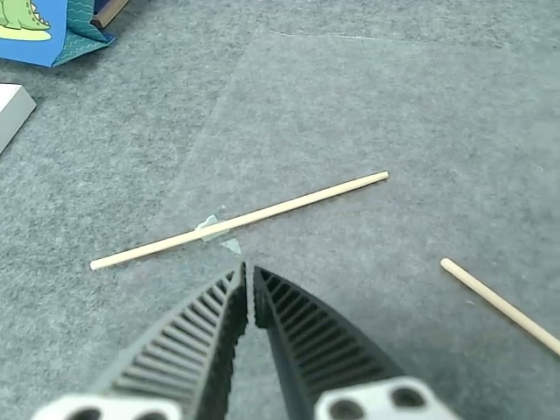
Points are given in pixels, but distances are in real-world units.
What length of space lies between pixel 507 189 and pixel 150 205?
0.739 feet

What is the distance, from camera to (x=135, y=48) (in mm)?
365

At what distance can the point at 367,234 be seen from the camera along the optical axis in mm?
235

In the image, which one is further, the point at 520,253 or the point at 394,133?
the point at 394,133

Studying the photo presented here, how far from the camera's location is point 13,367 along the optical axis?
0.696ft

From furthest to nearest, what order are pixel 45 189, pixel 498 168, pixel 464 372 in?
pixel 45 189 > pixel 498 168 > pixel 464 372

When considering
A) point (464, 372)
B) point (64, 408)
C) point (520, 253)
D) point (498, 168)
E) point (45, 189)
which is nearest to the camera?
point (64, 408)

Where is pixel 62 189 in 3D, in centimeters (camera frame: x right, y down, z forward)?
(-15.1, -1.5, 27.9)

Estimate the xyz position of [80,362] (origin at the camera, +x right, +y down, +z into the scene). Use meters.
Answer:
(-0.104, 0.081, 0.210)

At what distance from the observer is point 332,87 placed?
30.8cm

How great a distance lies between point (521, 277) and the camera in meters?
0.211

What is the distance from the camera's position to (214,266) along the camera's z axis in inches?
9.18

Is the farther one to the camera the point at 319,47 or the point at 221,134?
the point at 319,47

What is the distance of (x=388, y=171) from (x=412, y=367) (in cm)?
12.1

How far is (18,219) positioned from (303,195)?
0.193 m

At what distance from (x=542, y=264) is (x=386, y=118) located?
0.444 feet

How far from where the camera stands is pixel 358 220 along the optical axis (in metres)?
0.240

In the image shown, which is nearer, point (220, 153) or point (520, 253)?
point (520, 253)

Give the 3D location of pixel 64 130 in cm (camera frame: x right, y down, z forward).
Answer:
(-16.8, -6.3, 31.3)

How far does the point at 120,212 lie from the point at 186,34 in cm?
19.7

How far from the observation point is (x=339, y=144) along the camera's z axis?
0.275m

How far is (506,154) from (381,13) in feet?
0.597

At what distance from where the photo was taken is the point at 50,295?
23.4 centimetres
